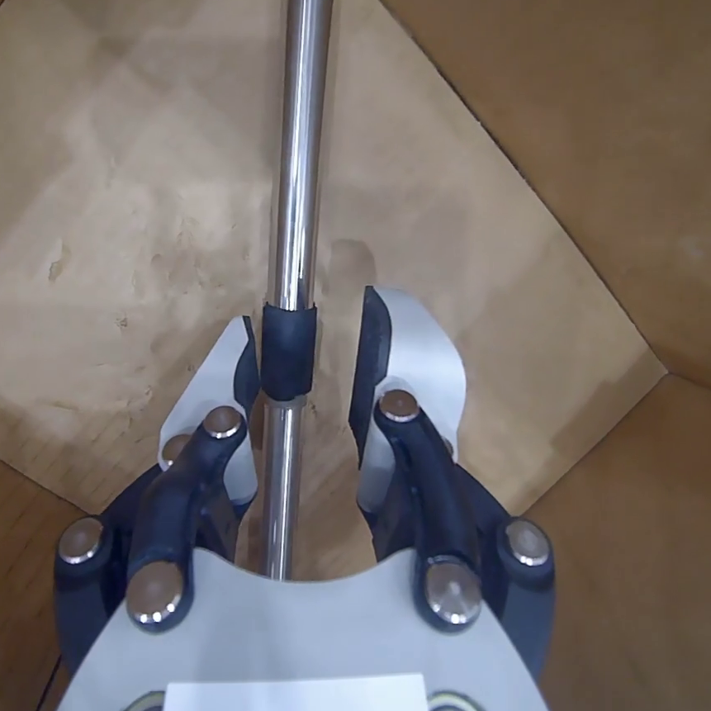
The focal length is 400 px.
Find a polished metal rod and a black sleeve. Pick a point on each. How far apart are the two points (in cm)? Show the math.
Polished metal rod: pixel (301, 138), depth ≈ 13.1 cm
Black sleeve: pixel (288, 352), depth ≈ 14.3 cm
Offset across the image ≈ 7.3 cm
Depth offset = 14.3 − 13.1 = 1.2 cm
Distance = √(offset across the image² + depth offset²) = √(7.3² + 1.2²) = 7.4 cm
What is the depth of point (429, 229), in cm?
15.7
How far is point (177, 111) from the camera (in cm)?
13.5
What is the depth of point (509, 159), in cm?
15.6
